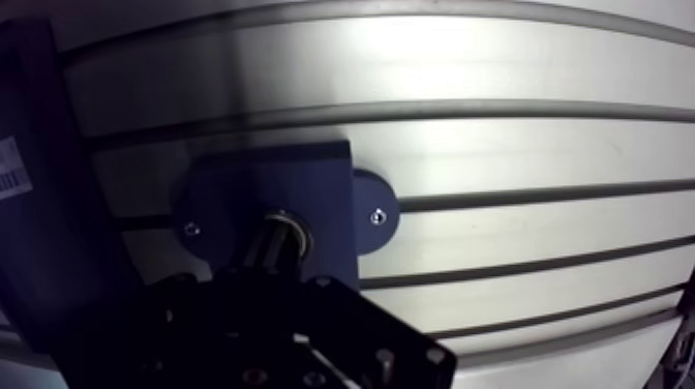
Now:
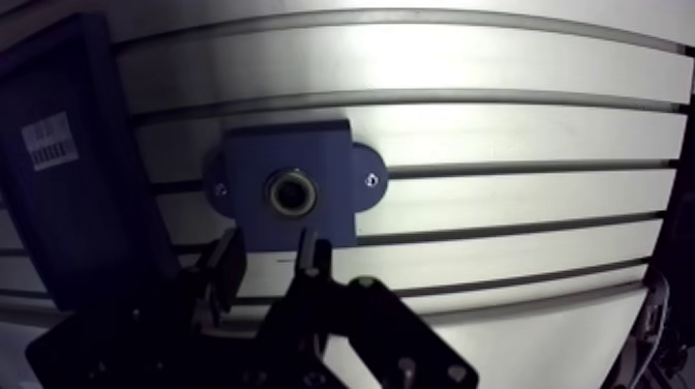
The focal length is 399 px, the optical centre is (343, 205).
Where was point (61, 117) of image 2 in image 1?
[9, 143]
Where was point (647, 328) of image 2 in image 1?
[678, 356]
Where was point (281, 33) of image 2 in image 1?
[259, 31]
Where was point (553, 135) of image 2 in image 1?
[596, 154]
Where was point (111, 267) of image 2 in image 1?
[81, 307]
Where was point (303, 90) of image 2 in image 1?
[290, 104]
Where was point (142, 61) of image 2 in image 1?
[94, 73]
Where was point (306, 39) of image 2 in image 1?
[292, 38]
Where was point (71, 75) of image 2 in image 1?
[18, 92]
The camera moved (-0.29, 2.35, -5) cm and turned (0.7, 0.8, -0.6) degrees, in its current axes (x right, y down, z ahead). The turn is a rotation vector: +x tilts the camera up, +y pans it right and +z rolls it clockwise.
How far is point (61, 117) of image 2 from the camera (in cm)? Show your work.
Same point in image 1: (9, 143)
Lens distortion: too large to triangulate
Estimated depth ≈ 22.1 cm
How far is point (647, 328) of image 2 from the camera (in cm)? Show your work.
Same point in image 1: (678, 356)
Lens distortion: too large to triangulate
Estimated depth ≈ 31.7 cm
